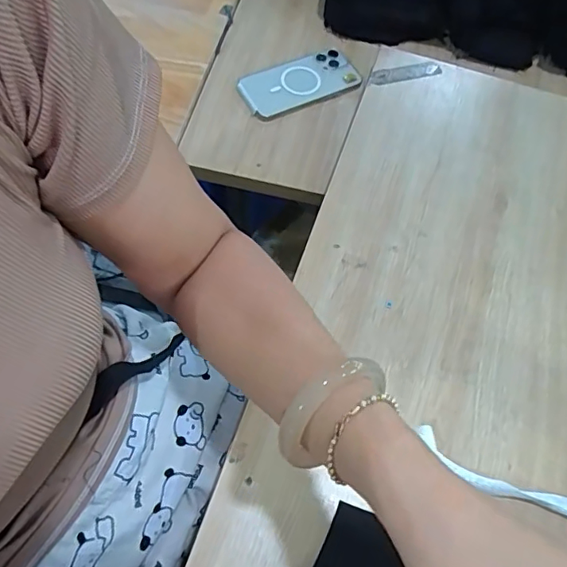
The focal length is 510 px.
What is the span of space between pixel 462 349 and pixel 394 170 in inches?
8.66

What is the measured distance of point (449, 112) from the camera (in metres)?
0.623

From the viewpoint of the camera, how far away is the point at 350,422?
9.32 inches

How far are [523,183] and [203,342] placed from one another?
442 millimetres

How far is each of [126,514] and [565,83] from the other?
79.8 cm

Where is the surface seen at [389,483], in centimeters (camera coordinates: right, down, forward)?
(4.4, 8.4, 21.3)

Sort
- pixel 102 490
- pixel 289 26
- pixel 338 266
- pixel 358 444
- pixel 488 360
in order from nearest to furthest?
pixel 358 444, pixel 102 490, pixel 488 360, pixel 338 266, pixel 289 26

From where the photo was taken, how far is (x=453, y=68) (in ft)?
2.189

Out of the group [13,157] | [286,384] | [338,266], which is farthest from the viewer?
[338,266]

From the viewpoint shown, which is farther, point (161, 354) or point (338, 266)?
point (338, 266)

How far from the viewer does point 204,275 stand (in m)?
0.328

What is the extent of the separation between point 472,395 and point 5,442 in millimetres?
379

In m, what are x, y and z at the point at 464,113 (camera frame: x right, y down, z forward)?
(0.226, -0.211, 0.620)

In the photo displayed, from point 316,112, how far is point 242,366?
1.470 feet

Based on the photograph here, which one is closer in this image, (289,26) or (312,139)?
(312,139)

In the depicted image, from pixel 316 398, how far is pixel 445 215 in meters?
0.360

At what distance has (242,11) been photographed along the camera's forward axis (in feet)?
2.489

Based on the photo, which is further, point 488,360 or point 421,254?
point 421,254

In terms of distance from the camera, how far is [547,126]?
62.0 centimetres

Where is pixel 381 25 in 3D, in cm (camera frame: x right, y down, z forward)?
(14.6, -38.4, 74.7)

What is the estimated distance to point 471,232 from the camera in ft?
1.803

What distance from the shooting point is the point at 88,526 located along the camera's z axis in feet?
1.259

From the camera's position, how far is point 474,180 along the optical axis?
0.580 m
